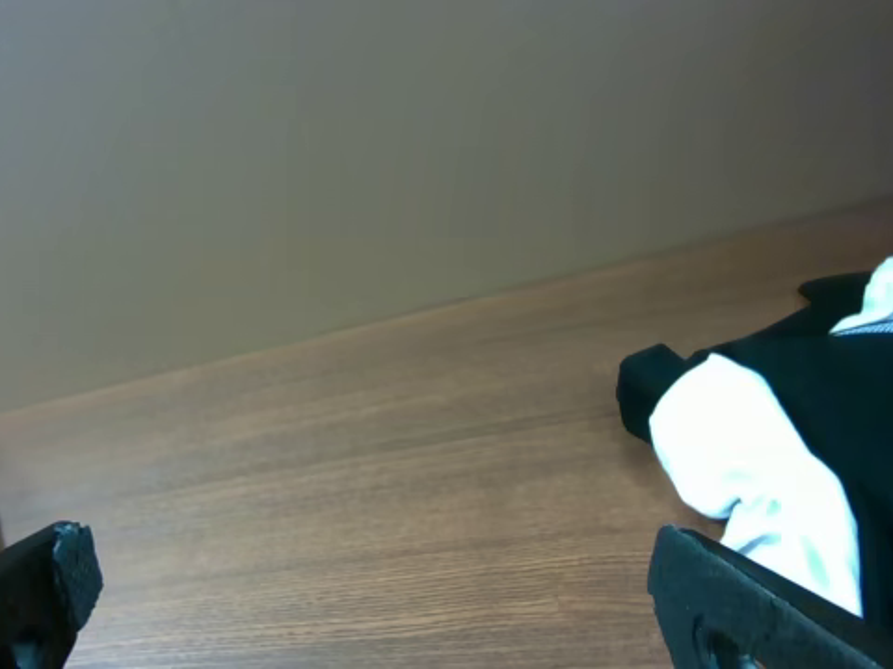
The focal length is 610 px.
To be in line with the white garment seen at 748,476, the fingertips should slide 176 mm right.
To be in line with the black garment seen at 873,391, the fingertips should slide 266 mm right.
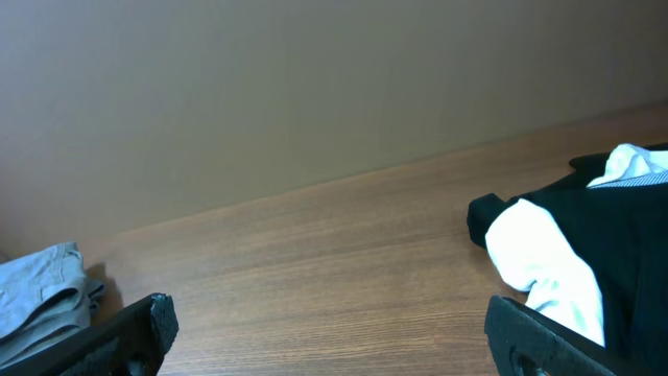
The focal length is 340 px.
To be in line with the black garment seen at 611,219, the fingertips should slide 266 mm right.
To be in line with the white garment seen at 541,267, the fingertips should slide 176 mm right.
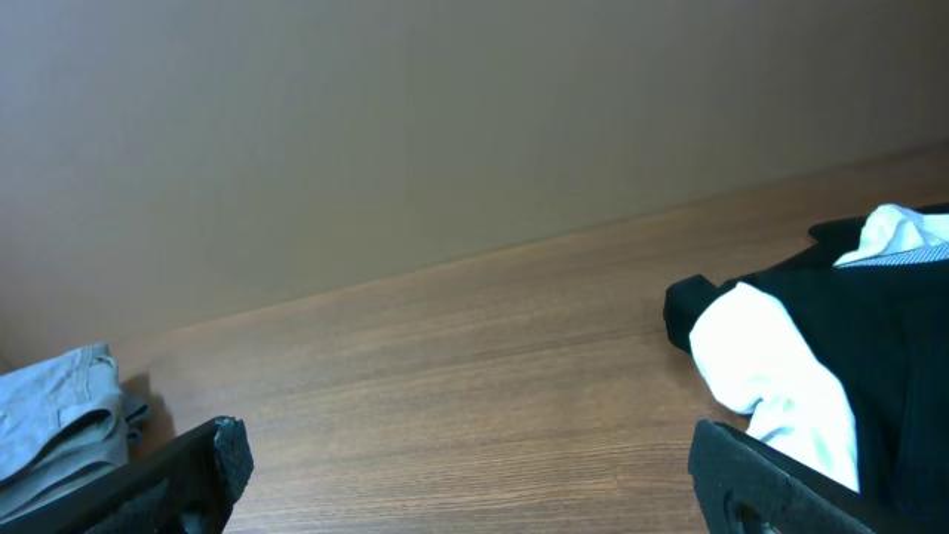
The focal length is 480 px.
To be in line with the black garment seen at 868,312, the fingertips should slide 266 mm right.
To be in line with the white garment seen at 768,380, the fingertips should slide 176 mm right.
